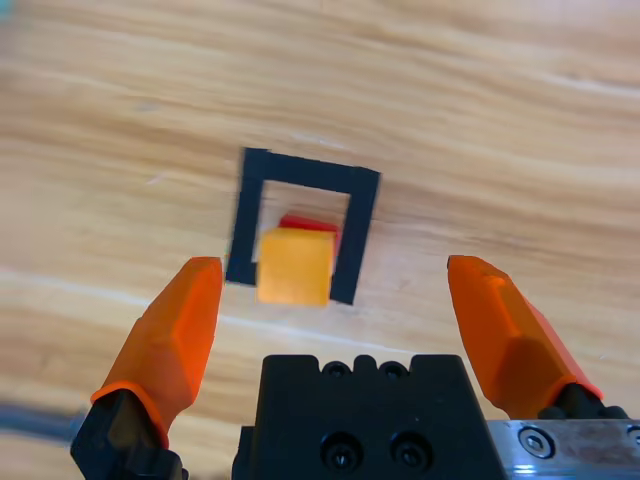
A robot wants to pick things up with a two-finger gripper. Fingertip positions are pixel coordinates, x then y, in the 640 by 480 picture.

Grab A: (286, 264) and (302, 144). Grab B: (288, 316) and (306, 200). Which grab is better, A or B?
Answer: B

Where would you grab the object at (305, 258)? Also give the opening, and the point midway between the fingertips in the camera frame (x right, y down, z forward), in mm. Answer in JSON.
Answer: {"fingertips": [[249, 257], [348, 262]], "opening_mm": 62, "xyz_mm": [-13, 7, 245]}

